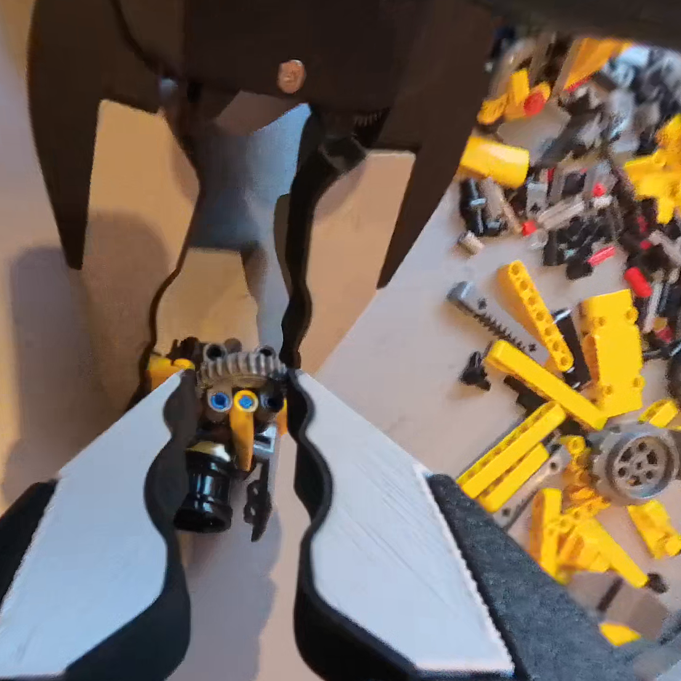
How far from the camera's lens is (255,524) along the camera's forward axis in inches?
6.06

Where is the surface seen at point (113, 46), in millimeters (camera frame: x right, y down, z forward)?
(-46, -57, 103)

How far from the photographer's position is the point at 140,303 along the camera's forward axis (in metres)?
0.133

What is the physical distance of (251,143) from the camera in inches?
8.12

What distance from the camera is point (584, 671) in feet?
0.209

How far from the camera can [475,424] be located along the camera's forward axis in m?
0.238

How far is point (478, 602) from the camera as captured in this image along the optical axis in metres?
0.071

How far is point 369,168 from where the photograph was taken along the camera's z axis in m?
0.138

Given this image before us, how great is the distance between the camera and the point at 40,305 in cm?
16.5

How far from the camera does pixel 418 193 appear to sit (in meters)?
0.147

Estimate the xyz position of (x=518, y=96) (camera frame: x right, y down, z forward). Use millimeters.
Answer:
(62, -88, 226)

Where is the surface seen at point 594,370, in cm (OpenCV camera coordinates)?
(11.4, 1.9, 26.2)
